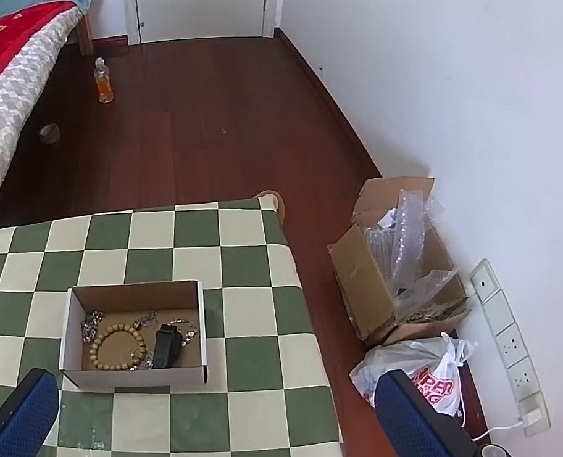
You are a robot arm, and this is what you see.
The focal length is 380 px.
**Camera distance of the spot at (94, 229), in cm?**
about 58.2 centimetres

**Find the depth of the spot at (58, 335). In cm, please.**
about 45.5 centimetres

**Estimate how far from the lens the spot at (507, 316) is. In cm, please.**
about 77.2 centimetres

